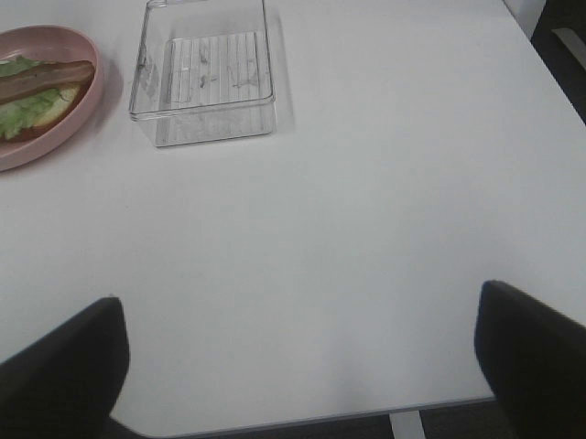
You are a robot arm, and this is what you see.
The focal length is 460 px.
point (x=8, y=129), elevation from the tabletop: 2.5 cm
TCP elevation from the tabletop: 20.8 cm
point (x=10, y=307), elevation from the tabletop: 0.0 cm
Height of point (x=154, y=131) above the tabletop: 2.4 cm
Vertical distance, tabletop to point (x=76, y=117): 2.3 cm
